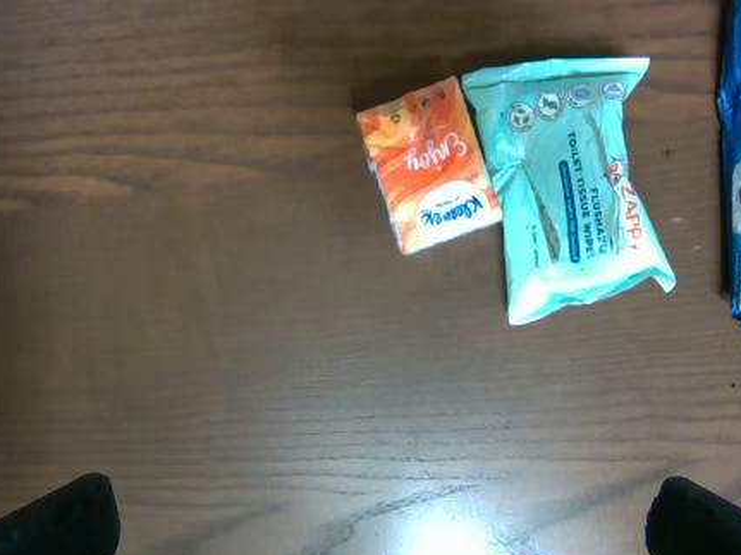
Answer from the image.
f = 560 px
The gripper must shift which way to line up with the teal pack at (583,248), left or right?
Hmm, right.
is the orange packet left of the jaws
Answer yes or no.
no
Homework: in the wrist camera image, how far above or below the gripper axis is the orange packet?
Just 1.8 centimeters up.
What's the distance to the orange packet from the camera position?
The depth is 27.1 centimeters.
